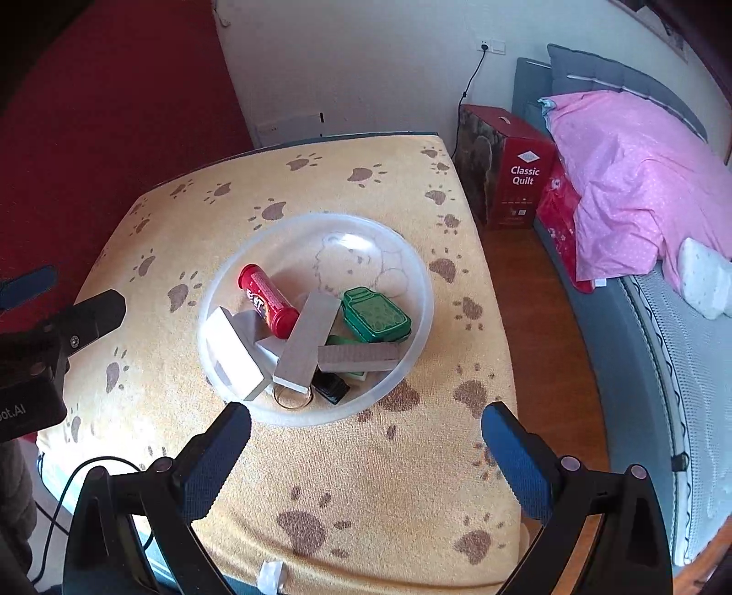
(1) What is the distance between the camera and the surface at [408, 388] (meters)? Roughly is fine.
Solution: Roughly 0.23 meters from the viewpoint.
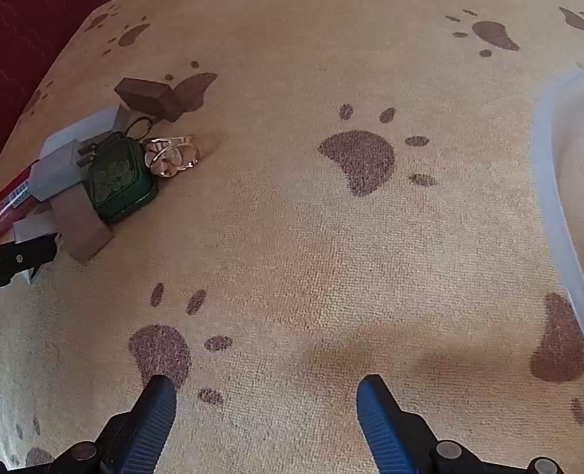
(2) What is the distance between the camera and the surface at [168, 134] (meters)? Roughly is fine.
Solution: Roughly 0.23 meters from the viewpoint.
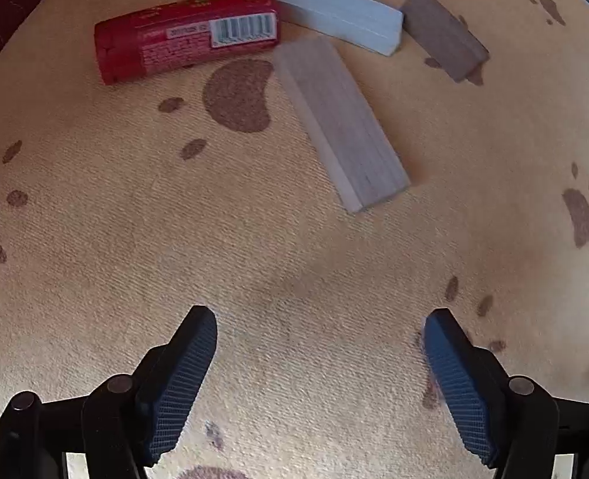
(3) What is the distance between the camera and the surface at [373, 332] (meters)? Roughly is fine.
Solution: Roughly 0.16 meters from the viewpoint.
